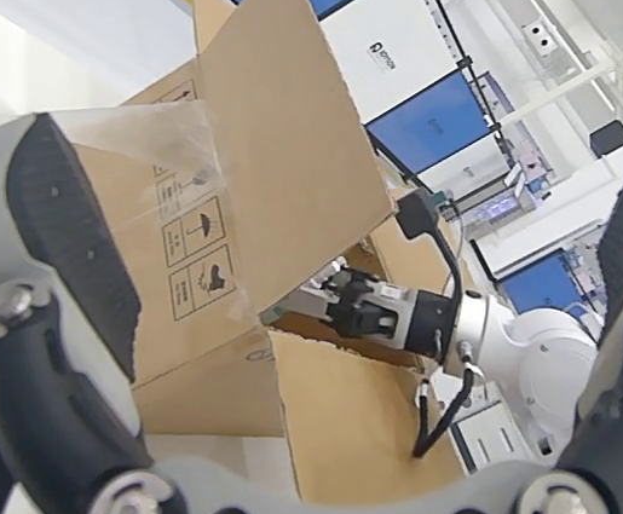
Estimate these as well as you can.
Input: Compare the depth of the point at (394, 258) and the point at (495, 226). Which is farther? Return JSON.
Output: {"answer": "point at (495, 226)"}
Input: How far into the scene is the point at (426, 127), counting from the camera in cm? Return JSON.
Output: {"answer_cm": 516}
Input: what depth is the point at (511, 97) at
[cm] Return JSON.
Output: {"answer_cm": 847}
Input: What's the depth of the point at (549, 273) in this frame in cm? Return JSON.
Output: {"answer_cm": 798}
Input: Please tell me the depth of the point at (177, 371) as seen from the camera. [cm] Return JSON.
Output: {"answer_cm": 38}
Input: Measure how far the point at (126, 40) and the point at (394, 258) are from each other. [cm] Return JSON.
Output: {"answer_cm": 179}
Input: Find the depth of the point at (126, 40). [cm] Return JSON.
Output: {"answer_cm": 209}
